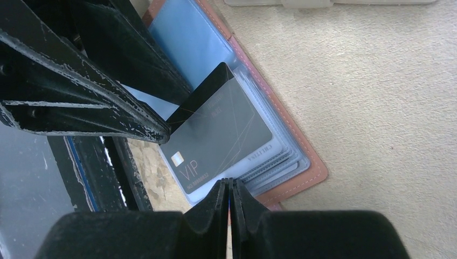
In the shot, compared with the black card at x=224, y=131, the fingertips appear lower.
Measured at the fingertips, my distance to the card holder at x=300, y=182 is 4.4 centimetres.
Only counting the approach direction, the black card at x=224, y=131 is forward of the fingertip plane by 2.4 centimetres.
